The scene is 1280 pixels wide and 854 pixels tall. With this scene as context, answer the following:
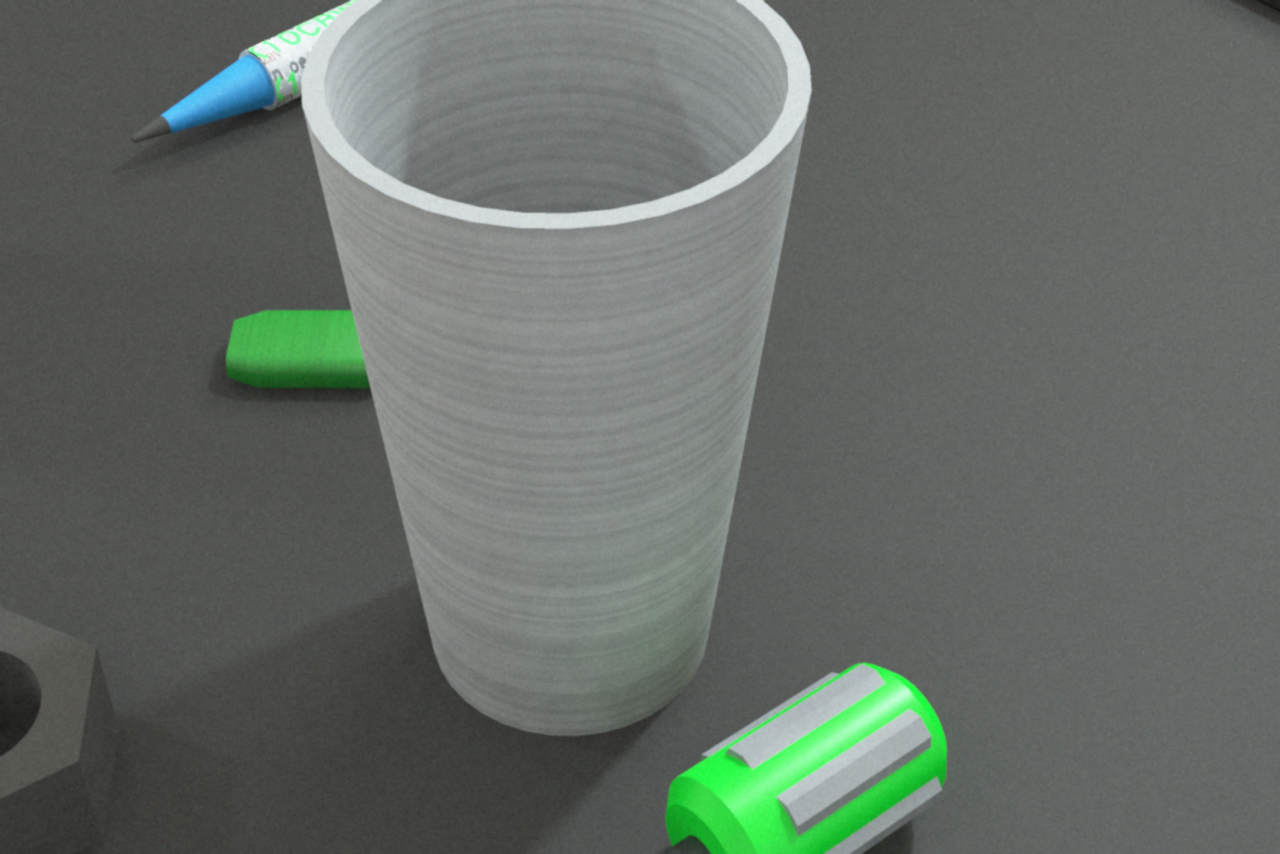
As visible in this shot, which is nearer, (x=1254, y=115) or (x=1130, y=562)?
(x=1130, y=562)

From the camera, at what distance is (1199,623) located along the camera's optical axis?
0.342m

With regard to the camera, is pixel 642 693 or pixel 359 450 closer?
pixel 642 693

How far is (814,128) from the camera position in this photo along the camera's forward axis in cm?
44.9

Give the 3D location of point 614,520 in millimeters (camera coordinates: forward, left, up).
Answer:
(283, 4, -13)

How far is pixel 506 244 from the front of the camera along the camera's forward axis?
24.1cm

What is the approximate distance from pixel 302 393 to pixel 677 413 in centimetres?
13.2

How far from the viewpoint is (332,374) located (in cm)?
37.9

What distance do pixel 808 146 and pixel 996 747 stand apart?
16.9 cm

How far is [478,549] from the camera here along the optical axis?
0.290 meters

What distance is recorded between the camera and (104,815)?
1.015 ft

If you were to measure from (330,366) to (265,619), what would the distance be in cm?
5.9

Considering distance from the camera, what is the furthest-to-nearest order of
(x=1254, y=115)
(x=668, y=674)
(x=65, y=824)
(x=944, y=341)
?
(x=1254, y=115) → (x=944, y=341) → (x=668, y=674) → (x=65, y=824)

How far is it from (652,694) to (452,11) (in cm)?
11.3

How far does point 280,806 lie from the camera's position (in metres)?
0.312

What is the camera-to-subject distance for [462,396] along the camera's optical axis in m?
0.265

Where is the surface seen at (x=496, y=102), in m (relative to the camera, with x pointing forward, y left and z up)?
(0.299, 0.022, 0.049)
